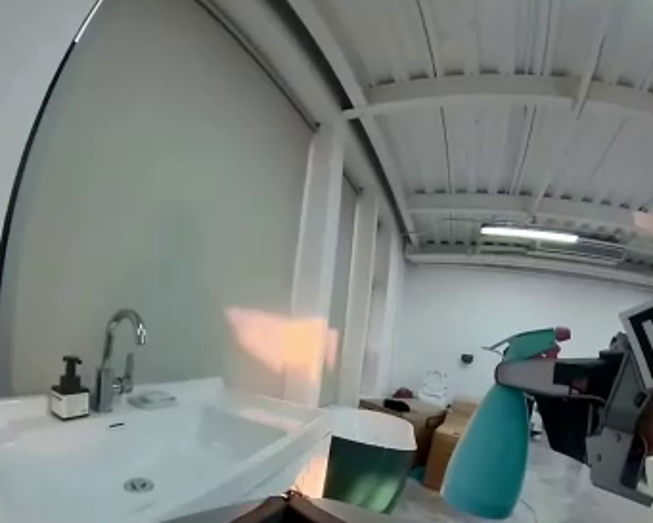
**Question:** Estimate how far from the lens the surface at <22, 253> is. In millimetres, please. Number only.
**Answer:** 534

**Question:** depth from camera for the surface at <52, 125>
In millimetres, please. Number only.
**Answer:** 637

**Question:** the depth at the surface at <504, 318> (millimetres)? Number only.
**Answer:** 4470

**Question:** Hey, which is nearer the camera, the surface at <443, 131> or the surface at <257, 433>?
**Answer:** surface at <257, 433>

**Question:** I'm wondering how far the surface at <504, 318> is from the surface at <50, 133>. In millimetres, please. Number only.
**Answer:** 5495

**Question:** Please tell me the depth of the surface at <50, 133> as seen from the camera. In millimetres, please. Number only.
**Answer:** 631

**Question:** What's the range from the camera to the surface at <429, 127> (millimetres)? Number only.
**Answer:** 2709

